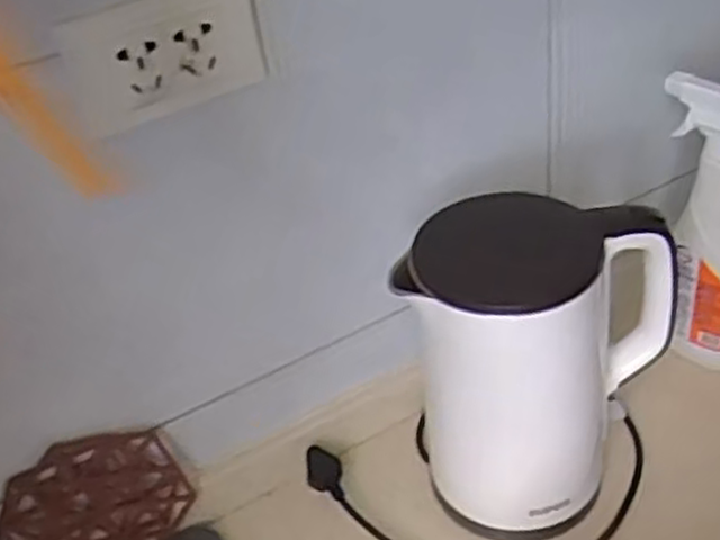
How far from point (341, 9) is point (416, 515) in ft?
1.313

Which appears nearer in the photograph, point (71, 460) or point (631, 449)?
point (71, 460)

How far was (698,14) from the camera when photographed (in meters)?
0.924

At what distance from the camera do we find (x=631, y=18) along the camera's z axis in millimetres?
861

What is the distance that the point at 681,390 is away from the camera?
0.766m

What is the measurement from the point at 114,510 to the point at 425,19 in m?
0.433

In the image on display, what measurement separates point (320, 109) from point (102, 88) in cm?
15.1

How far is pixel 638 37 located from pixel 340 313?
0.467 meters

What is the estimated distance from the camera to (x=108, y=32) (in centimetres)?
48.4

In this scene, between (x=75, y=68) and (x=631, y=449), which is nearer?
(x=75, y=68)

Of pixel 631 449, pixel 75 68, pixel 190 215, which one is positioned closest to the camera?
pixel 75 68

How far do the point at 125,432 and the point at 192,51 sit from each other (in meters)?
0.293

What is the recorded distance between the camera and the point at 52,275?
1.871 feet

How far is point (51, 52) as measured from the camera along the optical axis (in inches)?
18.90

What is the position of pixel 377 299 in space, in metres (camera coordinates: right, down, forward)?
(0.014, 0.023, 0.678)

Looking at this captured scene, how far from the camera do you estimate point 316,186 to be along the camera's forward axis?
24.14 inches

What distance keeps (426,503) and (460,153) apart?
28.6 cm

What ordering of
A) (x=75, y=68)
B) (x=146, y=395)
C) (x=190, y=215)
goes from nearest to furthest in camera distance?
(x=75, y=68) < (x=190, y=215) < (x=146, y=395)

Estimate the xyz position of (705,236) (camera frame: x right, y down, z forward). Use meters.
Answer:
(0.287, -0.028, 0.709)

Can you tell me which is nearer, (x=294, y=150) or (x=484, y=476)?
(x=294, y=150)

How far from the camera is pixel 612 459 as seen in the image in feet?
2.289

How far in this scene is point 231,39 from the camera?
521 mm

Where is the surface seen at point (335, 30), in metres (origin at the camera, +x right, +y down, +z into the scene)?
(-0.016, -0.158, 0.566)
